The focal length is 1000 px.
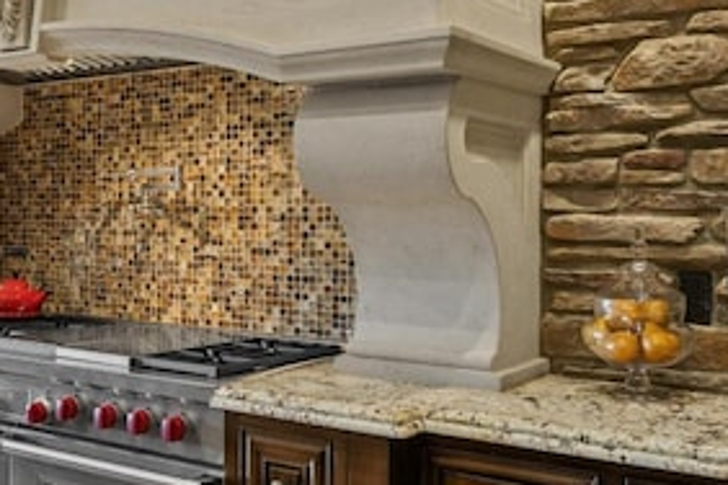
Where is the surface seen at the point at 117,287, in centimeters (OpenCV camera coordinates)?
(-88, 16, 350)

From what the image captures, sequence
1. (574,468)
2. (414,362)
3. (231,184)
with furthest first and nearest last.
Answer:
1. (231,184)
2. (414,362)
3. (574,468)

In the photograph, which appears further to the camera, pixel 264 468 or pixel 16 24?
pixel 16 24

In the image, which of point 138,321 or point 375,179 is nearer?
point 375,179

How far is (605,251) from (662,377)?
33 centimetres

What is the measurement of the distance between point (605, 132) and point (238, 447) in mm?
1193

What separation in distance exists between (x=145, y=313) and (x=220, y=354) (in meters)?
0.84

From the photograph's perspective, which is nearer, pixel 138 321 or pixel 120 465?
pixel 120 465

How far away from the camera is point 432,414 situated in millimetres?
2136

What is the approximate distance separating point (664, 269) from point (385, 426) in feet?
2.87

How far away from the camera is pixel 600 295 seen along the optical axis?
2.61 meters

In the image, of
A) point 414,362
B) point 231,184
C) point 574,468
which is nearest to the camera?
point 574,468

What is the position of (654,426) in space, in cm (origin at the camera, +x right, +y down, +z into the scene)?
(54, 35, 206)

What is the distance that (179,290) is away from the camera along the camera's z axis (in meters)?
3.35

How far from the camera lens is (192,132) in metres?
3.29

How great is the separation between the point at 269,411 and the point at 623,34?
126cm

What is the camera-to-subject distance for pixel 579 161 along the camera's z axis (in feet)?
8.71

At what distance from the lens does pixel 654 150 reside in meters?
2.57

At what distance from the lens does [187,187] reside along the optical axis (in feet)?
10.9

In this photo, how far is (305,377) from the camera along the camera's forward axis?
244 centimetres

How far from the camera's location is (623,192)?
103 inches

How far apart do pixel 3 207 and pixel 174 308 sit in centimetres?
94

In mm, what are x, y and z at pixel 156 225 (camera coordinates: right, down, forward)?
(-715, -57, 3389)
